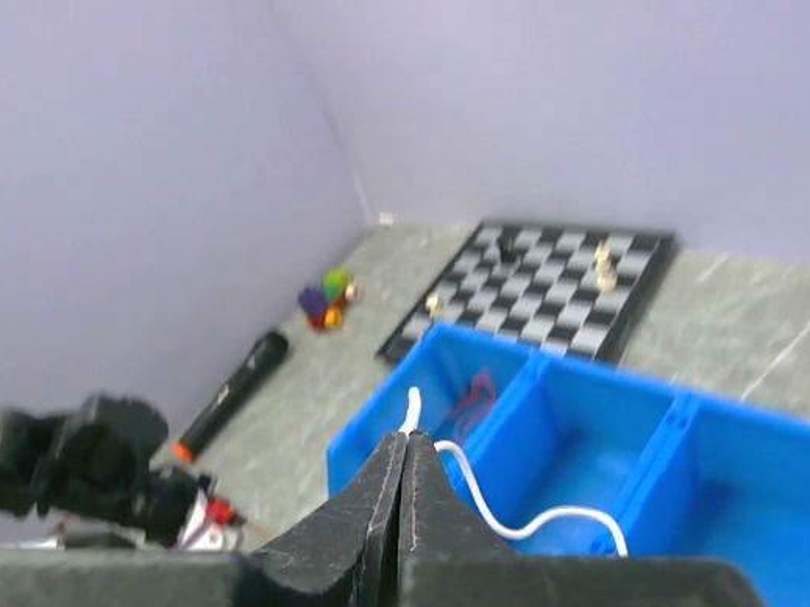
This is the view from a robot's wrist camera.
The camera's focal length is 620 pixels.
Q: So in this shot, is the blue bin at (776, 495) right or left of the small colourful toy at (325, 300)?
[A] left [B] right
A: B
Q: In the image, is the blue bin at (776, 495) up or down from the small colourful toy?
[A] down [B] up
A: A
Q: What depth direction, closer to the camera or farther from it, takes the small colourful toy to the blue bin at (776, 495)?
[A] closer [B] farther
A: A
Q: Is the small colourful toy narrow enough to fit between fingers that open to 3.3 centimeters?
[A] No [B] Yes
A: A
